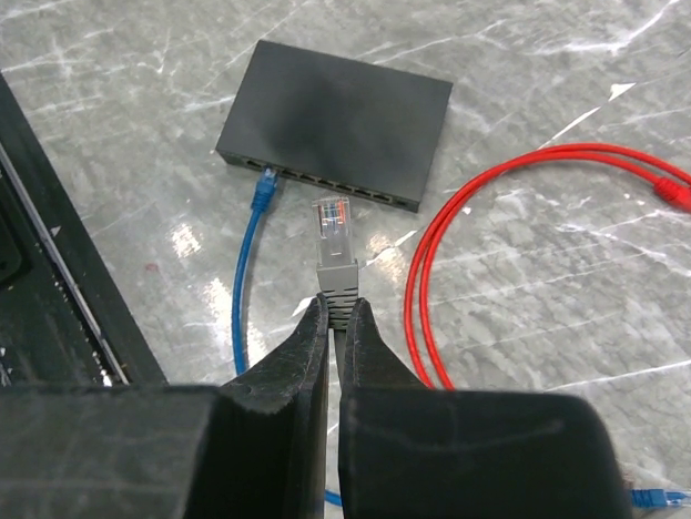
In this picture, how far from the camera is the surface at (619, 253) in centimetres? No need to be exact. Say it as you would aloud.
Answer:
Thirty-one centimetres.
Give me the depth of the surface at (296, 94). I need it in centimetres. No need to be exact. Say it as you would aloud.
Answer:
Thirty-three centimetres.
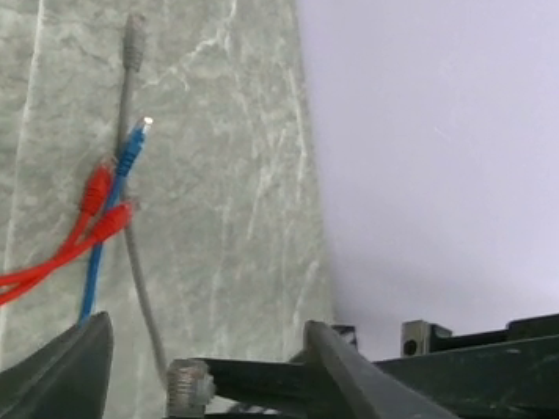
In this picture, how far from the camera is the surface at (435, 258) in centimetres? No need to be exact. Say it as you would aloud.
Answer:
Seventy-five centimetres.
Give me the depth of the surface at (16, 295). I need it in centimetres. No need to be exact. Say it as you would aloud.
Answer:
Thirty-three centimetres.
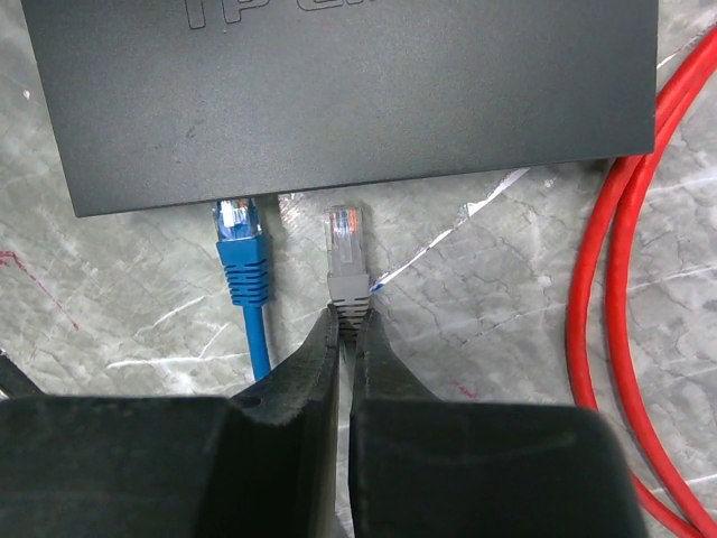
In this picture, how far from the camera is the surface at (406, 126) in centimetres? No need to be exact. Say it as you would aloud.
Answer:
Eleven centimetres.
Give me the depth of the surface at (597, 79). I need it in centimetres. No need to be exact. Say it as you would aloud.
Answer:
Eleven centimetres.
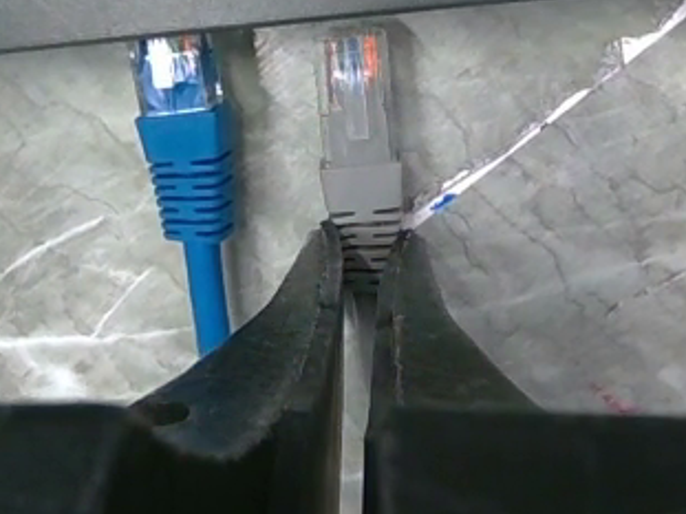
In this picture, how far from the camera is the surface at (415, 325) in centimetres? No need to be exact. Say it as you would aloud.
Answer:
Ten centimetres.
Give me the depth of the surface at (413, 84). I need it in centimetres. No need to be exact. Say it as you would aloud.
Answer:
Fourteen centimetres.
